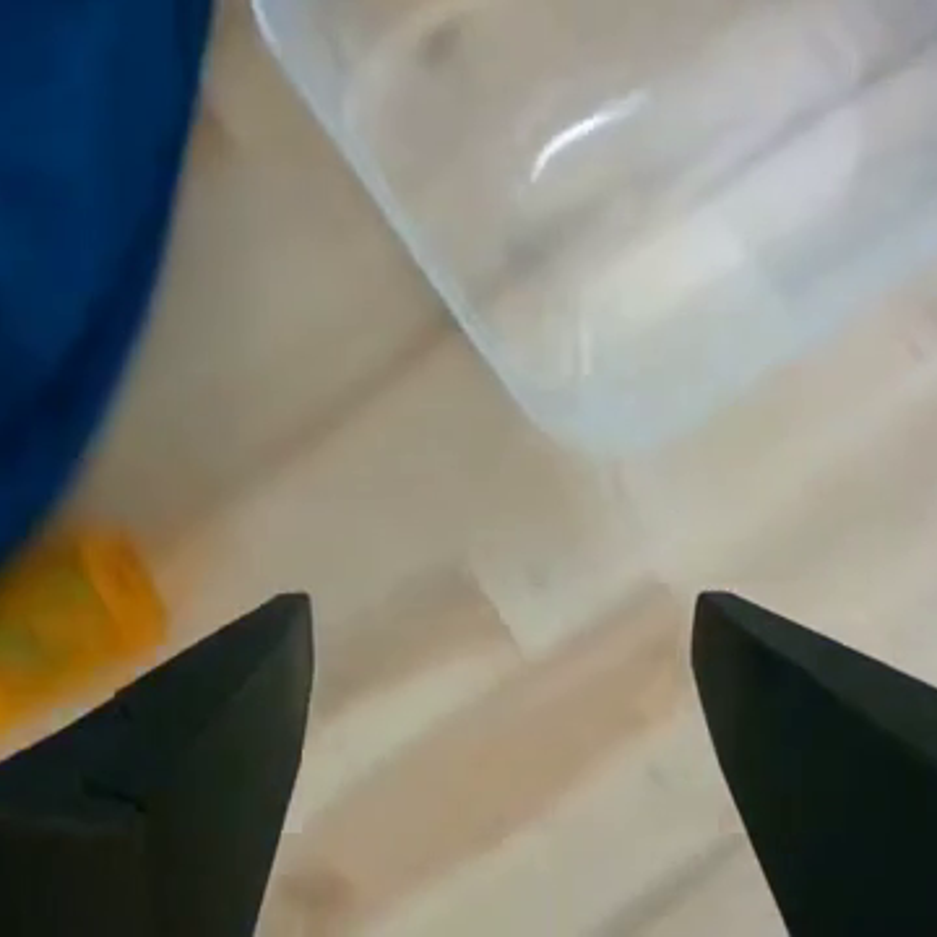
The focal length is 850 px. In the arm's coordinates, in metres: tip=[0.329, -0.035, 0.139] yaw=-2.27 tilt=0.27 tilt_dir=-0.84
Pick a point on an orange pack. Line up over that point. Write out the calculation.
Orange pack: at (24, 638)
Going straight down, the gripper lands at: (450, 496)
Gap right in the image ≈ -0.120 m
Gap up in the image ≈ -0.036 m
Image right, in the arm's axes = (cos(yaw), sin(yaw)) = (cos(-2.27), sin(-2.27)) = (-0.644, -0.765)
Image up, in the arm's axes = (-sin(yaw), cos(yaw)) = (0.765, -0.644)
Move = gap right * image right + gap up * image up = -0.120 * (-0.644, -0.765) + (-0.036) * (0.765, -0.644) = (0.050, 0.115) m
Target = tip + move = (0.329, -0.035) + (0.050, 0.115) = (0.379, 0.080) m
Distance to move = sqrt(0.050^2 + 0.115^2) = 0.125 m
Lined up before moving (within 0.02 m)? 0.125 >= 0.02, so no
